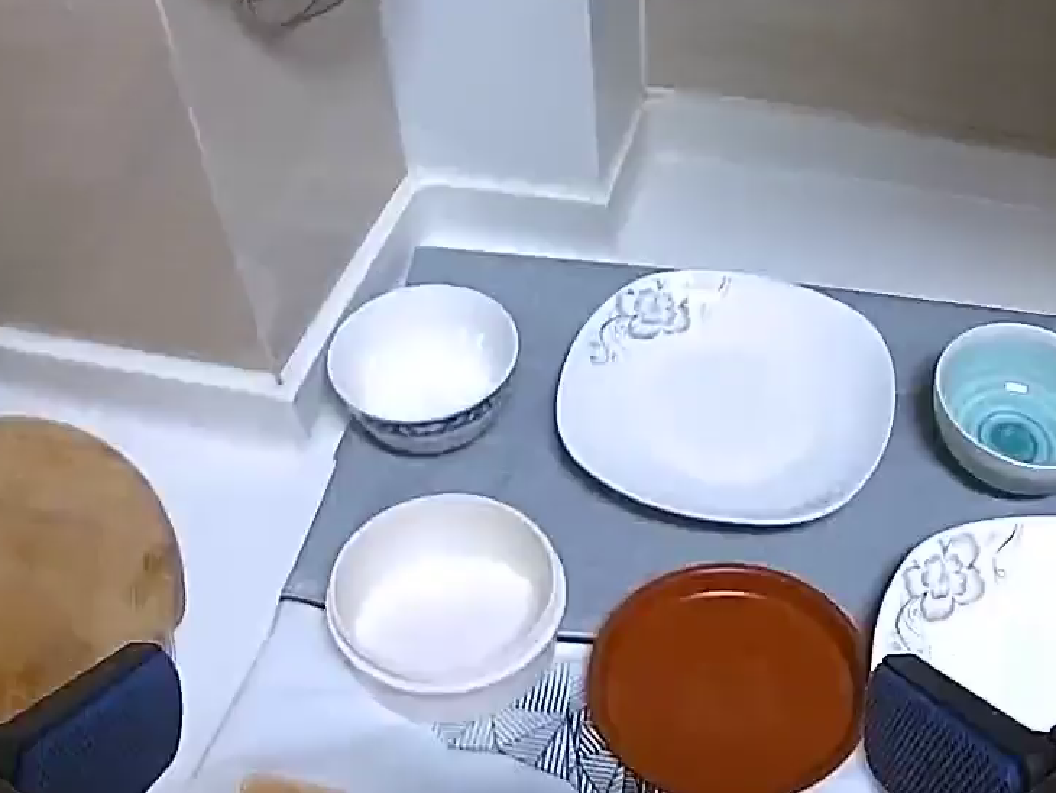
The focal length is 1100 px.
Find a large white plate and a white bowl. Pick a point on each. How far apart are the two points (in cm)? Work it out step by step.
Large white plate: pixel (739, 398), depth ≈ 68.5 cm
White bowl: pixel (418, 359), depth ≈ 68.3 cm
Gap in the image plane ≈ 20.3 cm
Depth gap = 68.5 - 68.3 = 0.2 cm
Total distance = √(gap in the image plane² + depth gap²) = √(20.3² + 0.2²) = 20.3 cm
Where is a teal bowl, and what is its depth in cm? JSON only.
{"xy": [1029, 411], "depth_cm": 65.9}
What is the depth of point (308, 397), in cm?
68.8
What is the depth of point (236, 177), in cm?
58.3
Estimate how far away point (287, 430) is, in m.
0.691
